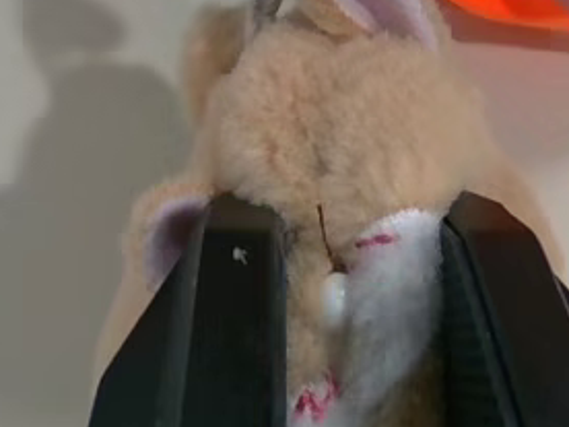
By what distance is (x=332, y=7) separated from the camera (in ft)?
0.317

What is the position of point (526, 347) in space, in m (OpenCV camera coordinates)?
(0.020, 0.011, 0.067)

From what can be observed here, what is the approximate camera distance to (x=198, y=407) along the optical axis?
0.063m

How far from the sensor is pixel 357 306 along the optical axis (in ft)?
0.261

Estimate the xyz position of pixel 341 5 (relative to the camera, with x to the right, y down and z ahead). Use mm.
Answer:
(7, -25, 96)

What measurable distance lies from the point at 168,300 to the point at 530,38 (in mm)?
128

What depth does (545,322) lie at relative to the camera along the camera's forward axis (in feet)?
0.230

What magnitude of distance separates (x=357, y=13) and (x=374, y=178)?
0.024 m

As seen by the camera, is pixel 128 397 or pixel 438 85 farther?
pixel 438 85

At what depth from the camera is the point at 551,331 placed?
69 millimetres

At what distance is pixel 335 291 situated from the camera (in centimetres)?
8.1

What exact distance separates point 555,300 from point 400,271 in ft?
0.048

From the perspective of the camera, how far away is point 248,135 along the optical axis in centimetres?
9.0

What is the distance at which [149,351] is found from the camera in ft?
0.231

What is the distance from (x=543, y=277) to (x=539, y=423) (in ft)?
0.055

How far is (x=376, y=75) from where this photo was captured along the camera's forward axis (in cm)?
9.0

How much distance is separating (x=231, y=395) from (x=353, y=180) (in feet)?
0.095

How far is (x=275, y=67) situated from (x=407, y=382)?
0.129 feet

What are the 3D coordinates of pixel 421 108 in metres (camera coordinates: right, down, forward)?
(0.015, -0.012, 0.088)
